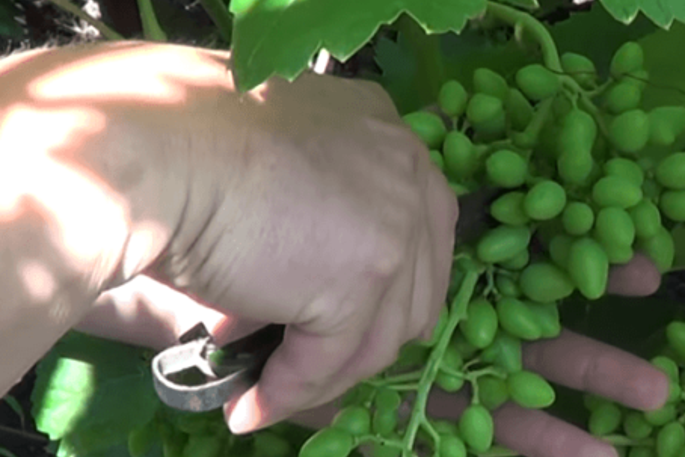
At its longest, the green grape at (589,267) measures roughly 0.020m.
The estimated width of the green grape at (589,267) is 0.014m.
